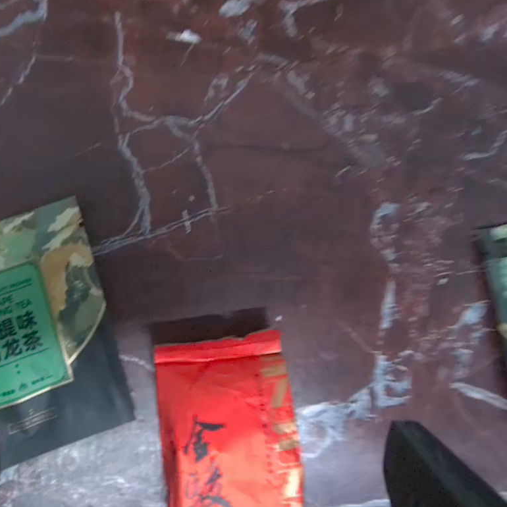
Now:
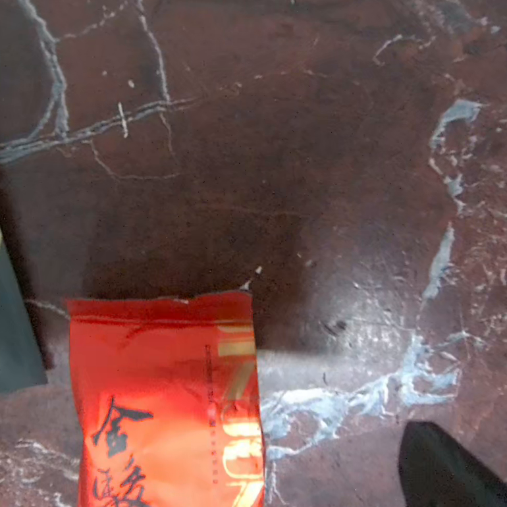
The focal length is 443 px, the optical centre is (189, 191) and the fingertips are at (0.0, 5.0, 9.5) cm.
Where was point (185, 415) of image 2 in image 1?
[246, 422]
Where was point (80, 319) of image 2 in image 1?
[164, 360]
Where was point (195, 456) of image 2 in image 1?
[255, 454]
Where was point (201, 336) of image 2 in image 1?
[251, 363]
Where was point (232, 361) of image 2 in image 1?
[273, 379]
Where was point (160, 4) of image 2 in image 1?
[209, 150]
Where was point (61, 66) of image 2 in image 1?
[146, 188]
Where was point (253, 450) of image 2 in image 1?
[294, 443]
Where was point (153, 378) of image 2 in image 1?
[222, 397]
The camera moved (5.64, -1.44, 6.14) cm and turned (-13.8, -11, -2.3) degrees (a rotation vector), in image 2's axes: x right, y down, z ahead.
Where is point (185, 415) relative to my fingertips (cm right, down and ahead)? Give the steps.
In image 1: (246, 422)
Lens distortion: small
With the camera's turn undone = (246, 422) rotated by (13.8, 11, 2.3) degrees = (320, 309)
Shift in x = 320 - 185 = 135 px
Pixels from centre = 320 - 189 = 131 px
Depth = (focal length * move right - pixels from centre * move ahead) / shift = (443 * 5.64 - 131 * 6.14) / 135 = (2498.52 - 804.34) / 135 = 1694.18 / 135 = 12.5 cm
Right of the camera ≈ -0.1 cm
Down from the camera ≈ 6.0 cm
Offset = (right, down, depth) - fingertips = (-0.1, 6.0, 12.5) - (0.0, 5.0, 9.5) = (-0.1, 1.0, 3.0) cm
Would closing now pinch that exact spot? no
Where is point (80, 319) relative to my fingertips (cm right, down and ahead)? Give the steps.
In image 1: (164, 360)
Lens distortion: small
With the camera's turn undone = (164, 360) rotated by (13.8, 11, 2.3) degrees = (244, 247)
Shift in x = 244 - 80 = 164 px
Pixels from centre = 244 - 189 = 55 px
Depth = (focal length * move right - pixels from centre * move ahead) / shift = (443 * 5.64 - 55 * 6.14) / 164 = (2498.52 - 337.7) / 164 = 2160.82 / 164 = 13.2 cm
Right of the camera ≈ -3.3 cm
Down from the camera ≈ 3.6 cm
Offset = (right, down, depth) - fingertips = (-3.3, 3.6, 13.2) - (0.0, 5.0, 9.5) = (-3.3, -1.4, 3.7) cm
Would closing now pinch that exact spot? no
